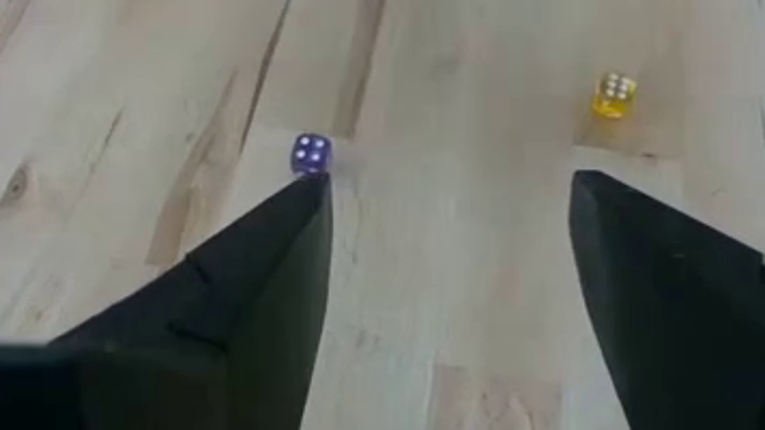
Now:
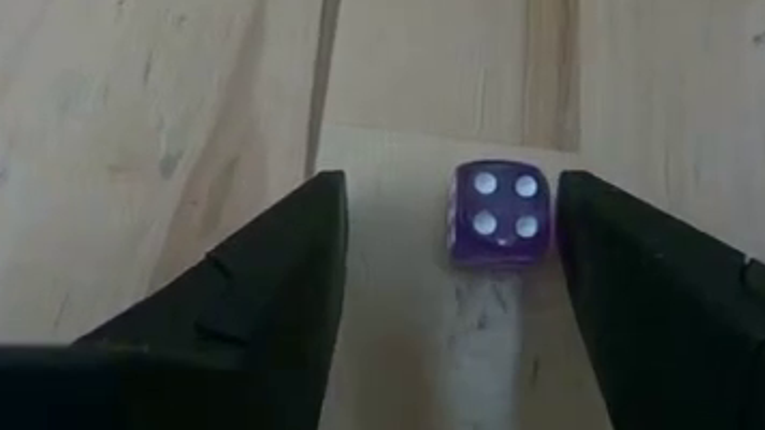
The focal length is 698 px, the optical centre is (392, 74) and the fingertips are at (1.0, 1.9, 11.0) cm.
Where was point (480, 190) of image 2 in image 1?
[302, 143]
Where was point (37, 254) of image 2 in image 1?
[137, 167]
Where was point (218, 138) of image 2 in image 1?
[208, 129]
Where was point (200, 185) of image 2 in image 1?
[199, 147]
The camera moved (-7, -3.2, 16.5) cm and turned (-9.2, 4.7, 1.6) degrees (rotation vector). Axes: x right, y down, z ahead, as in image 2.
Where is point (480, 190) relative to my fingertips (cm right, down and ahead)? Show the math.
Match in image 1: (302, 143)
Lens distortion: small
Corrected for the turn = (302, 143) rotated by (9.2, -4.7, -1.6) degrees = (244, 34)
Disparity in x = 244 − 480 = -236 px
Pixels from centre = 244 − 392 = -148 px
Depth = (focal length × move right − pixels from centre × move ahead) / disparity = (698 × (-7) − (-148) × 16.5) / (-236) = (-4886 − (-2442)) / (-236) = -2444 / (-236) = 10.4 cm
Right of the camera = (x − centre x) × depth / focal length = (480 − 392) × 10.4 / 698 = 1.3 cm
Down from the camera = (y − centre y) × depth / focal length = (190 − 74) × 10.4 / 698 = 1.7 cm
Offset = (right, down, depth) − fingertips = (1.3, 1.7, 10.4) − (1.0, 1.9, 11.0) = (0.3, -0.2, -0.6) cm
Between the fingers? yes
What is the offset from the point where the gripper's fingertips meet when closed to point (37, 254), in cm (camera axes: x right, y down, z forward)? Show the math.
Match in image 1: (137, 167)
Lens distortion: small
Corrected for the turn = (137, 167) rotated by (9.2, -4.7, -1.6) degrees = (74, 64)
Disparity in y = 64 − 254 = -190 px
Pixels from centre = 64 − 74 = -10 px
Depth = (focal length × move down − pixels from centre × move ahead) / disparity = (698 × (-3.2) − (-10) × 16.5) / (-190) = (-2233.6 − (-165)) / (-190) = -2068.6 / (-190) = 10.9 cm
Right of the camera = (x − centre x) × depth / focal length = (37 − 392) × 10.9 / 698 = -5.5 cm
Down from the camera = (y − centre y) × depth / focal length = (254 − 74) × 10.9 / 698 = 2.8 cm
Offset = (right, down, depth) − fingertips = (-5.5, 2.8, 10.9) − (1.0, 1.9, 11.0) = (-6.5, 0.9, -0.1) cm
Between the fingers? no
